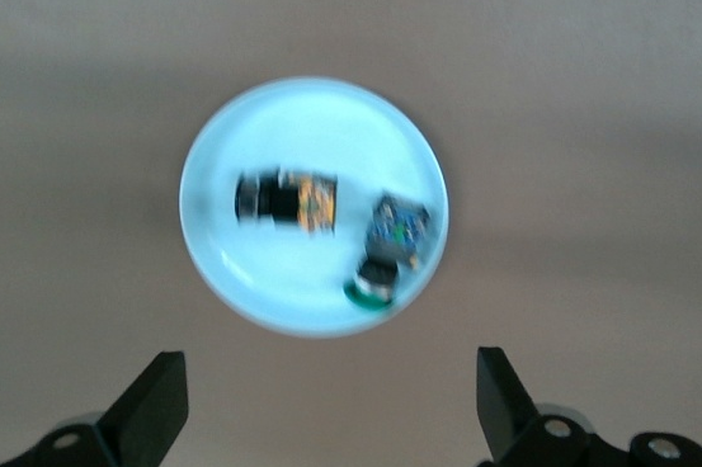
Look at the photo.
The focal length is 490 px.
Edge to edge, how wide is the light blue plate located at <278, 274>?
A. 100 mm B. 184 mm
B
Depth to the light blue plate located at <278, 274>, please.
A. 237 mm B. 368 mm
B
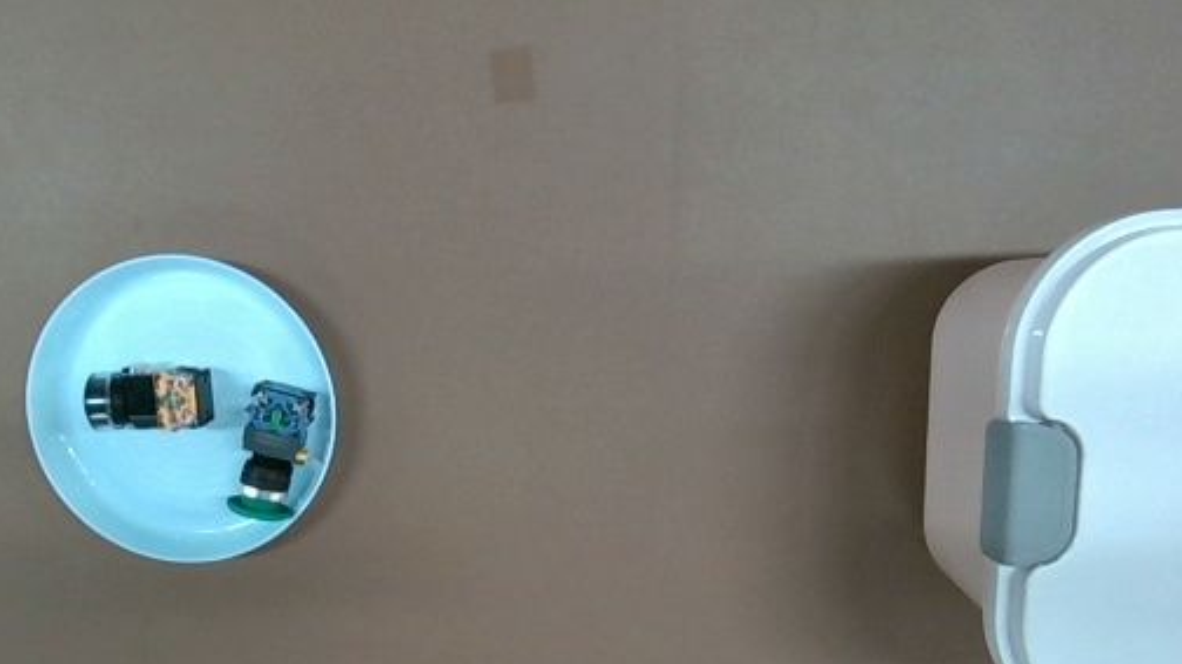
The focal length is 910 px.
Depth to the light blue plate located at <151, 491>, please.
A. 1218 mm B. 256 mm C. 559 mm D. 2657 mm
C
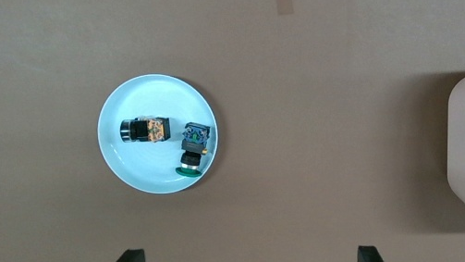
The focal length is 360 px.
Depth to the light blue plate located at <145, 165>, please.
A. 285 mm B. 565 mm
B
